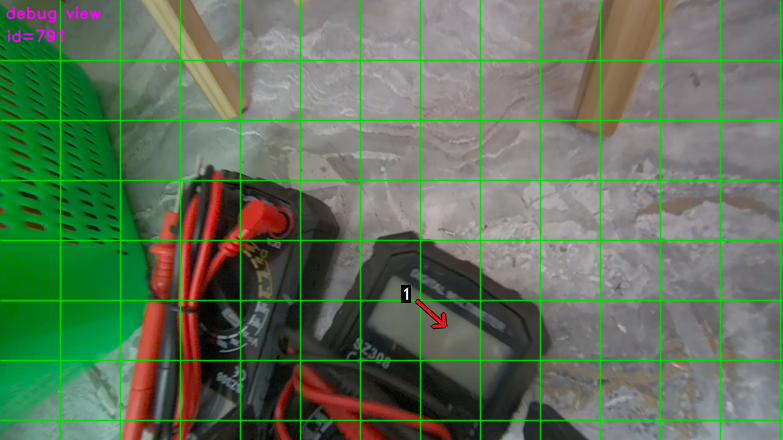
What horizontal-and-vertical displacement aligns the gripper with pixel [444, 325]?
1.6 cm right, then 2.6 cm up

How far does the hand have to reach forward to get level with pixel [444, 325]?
about 1.5 cm

